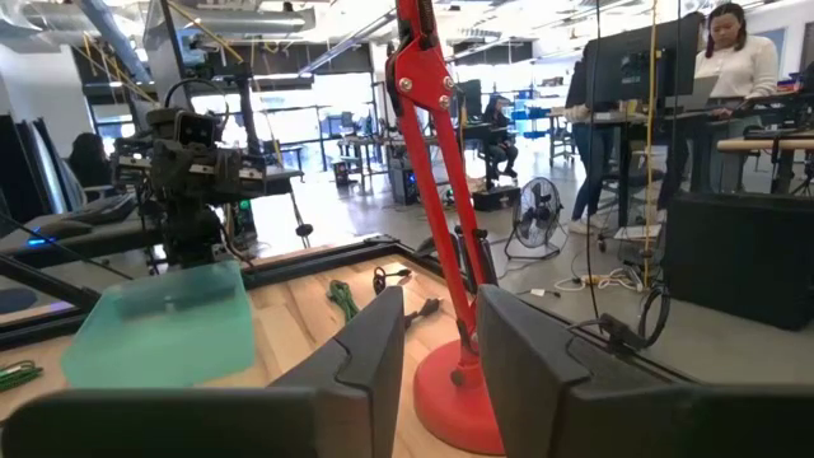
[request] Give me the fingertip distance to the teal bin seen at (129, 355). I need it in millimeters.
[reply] 438 mm in a straight line.
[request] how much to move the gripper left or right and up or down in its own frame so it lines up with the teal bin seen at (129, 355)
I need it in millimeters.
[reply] Move 291 mm left and 210 mm down.
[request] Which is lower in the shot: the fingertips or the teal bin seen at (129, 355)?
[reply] In the shot, the teal bin seen at (129, 355) appears lower than the fingertips.
